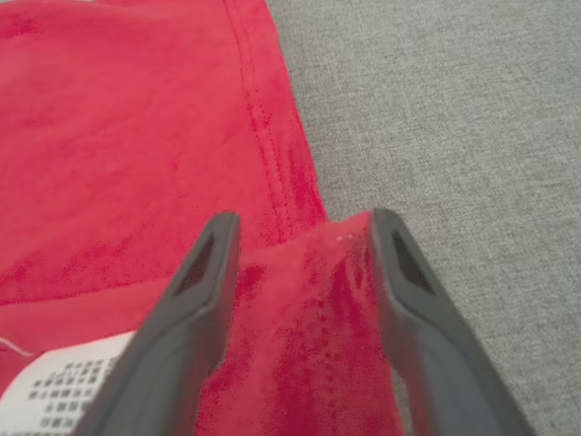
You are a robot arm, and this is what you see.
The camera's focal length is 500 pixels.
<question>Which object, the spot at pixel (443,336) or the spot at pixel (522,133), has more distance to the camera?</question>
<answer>spot at pixel (522,133)</answer>
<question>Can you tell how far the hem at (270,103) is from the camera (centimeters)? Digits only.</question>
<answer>17.8</answer>
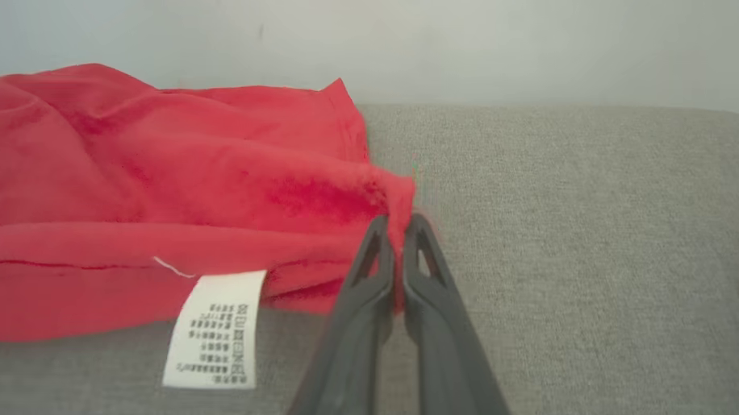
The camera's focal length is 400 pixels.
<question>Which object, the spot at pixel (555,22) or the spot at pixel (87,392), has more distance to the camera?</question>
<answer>spot at pixel (555,22)</answer>
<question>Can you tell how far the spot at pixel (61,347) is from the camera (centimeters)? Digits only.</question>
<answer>18.8</answer>
